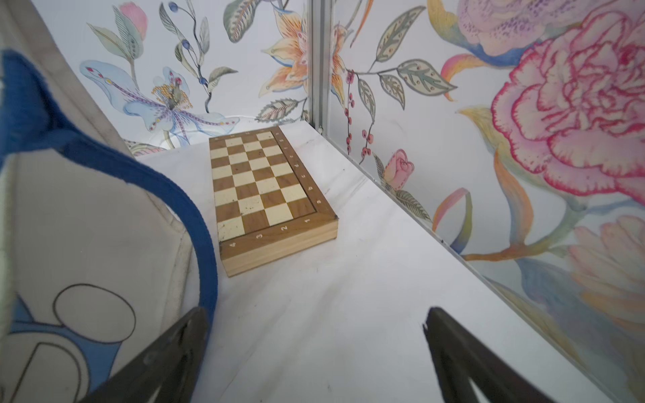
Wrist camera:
the chequered board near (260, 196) distance along gripper axis: 0.171 metres.
the chequered board lateral offset from jaws: Left: 0.066 metres.
